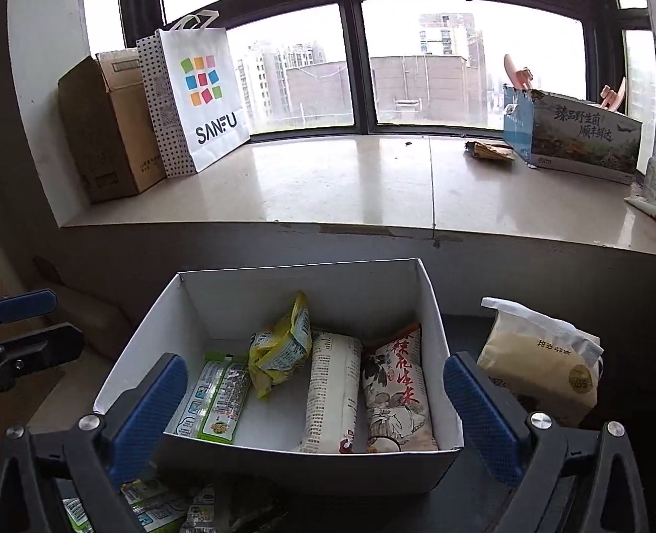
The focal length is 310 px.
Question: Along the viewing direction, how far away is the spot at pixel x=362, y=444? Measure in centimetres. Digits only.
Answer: 26.6

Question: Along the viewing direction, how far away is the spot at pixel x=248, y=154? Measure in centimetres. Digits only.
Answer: 78.1

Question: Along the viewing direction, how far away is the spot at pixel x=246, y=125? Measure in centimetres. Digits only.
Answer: 91.2

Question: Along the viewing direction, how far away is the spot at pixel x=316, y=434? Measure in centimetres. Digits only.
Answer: 22.9

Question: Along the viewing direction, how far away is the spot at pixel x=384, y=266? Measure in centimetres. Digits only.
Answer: 32.6

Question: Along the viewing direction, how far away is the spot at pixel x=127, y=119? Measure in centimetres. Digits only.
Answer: 57.4

